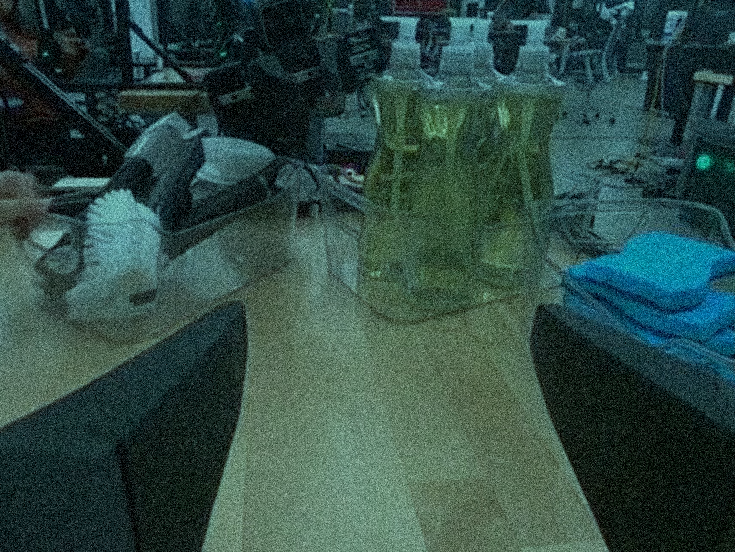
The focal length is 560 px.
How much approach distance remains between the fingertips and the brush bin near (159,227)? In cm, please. 34.6
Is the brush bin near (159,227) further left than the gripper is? Yes
